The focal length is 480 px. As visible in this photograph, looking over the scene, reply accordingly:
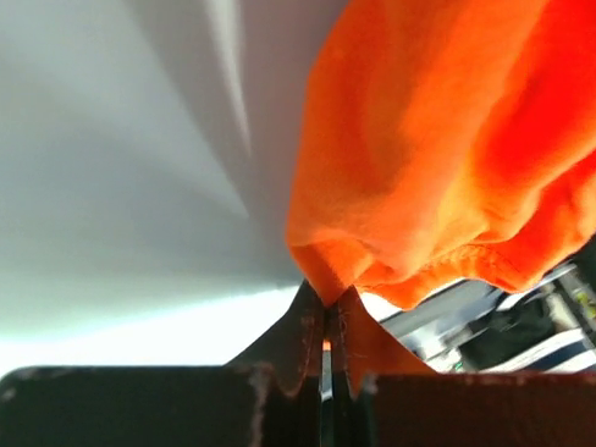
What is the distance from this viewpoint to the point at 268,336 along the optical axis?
9.2 centimetres

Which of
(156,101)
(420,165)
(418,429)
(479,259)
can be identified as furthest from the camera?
(479,259)

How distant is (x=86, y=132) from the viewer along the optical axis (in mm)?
69

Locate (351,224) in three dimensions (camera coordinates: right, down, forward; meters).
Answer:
(0.011, 0.000, 0.100)

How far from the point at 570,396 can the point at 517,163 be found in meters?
0.095

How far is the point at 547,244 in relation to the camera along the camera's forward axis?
151 millimetres

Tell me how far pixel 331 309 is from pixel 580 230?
0.092 meters

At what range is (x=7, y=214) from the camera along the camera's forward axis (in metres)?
0.077

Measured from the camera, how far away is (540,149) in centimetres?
11.1

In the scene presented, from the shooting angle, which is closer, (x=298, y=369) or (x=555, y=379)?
(x=555, y=379)

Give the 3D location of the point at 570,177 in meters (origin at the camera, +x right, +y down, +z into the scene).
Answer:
(0.081, -0.014, 0.136)

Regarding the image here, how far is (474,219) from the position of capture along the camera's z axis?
129mm

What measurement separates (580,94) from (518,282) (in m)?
0.077

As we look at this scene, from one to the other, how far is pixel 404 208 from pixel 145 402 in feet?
0.244

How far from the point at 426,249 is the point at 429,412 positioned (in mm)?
95

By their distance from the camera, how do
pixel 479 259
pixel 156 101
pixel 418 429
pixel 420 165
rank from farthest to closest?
1. pixel 479 259
2. pixel 420 165
3. pixel 156 101
4. pixel 418 429

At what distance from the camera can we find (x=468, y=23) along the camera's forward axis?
73 millimetres

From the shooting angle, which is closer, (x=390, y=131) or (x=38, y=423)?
(x=38, y=423)

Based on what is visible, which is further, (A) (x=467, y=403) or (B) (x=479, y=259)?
(B) (x=479, y=259)

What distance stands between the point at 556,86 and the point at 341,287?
0.068 m

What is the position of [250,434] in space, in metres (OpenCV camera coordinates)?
(-0.003, 0.014, 0.032)

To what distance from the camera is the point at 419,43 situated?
7.6 centimetres

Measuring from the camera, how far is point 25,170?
7.1 cm
